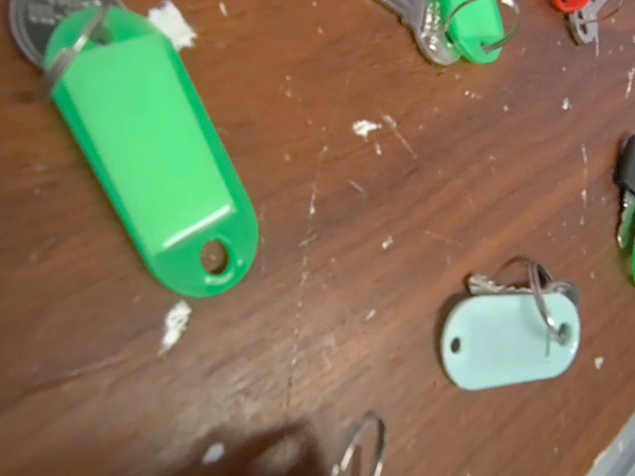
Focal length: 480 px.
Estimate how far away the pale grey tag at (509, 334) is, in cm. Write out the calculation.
Actual span ≈ 2.3 cm
Edges: (506, 294), (514, 383)
Span in pixels = √((514 - 506)² + (383 - 294)²) = 89 px
Depth = focal length × actual span / span in pixels = 480 × 2.3 / 89 = 12.4 cm
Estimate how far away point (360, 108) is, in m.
0.113
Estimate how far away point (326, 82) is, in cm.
10.8
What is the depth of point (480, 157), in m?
0.136
